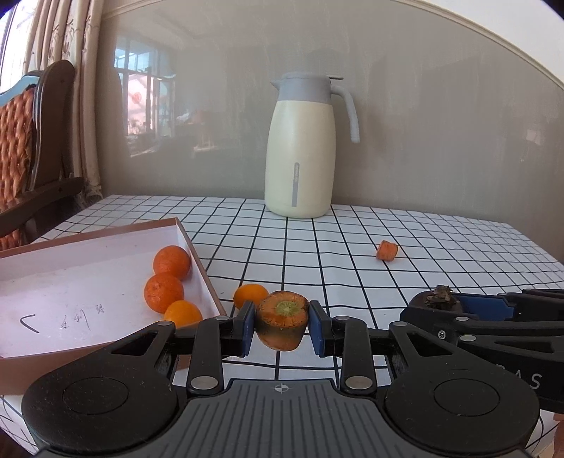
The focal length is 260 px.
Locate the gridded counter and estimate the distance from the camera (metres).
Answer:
(353,247), 0.390 metres

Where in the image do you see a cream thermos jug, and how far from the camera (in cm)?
(303,148), 42.9 cm

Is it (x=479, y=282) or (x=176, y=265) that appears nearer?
(x=176, y=265)

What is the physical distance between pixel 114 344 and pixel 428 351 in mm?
107

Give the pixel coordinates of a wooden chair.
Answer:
(32, 148)

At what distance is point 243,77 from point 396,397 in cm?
61.3

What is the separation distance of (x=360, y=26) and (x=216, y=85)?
360 mm

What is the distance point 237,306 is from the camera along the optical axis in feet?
0.78

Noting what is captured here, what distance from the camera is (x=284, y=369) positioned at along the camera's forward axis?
18.9cm

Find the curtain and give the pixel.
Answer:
(71, 35)

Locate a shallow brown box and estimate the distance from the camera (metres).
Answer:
[88,282], 0.255 metres

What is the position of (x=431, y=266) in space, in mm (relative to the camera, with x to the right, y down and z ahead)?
(222, 34, 344)

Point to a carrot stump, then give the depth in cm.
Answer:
(281, 322), 13.3 cm

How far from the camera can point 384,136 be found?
21.04 inches

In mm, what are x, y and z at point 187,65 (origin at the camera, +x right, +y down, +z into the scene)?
(-221, -417, 483)

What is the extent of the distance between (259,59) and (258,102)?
10.5 centimetres

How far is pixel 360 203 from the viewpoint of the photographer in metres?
0.60

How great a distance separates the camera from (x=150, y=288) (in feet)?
0.71

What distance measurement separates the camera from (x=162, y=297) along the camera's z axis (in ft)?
0.70

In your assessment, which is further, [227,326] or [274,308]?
[274,308]

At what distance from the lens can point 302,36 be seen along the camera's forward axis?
449mm

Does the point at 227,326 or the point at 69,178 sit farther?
the point at 69,178

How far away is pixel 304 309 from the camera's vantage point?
0.14m
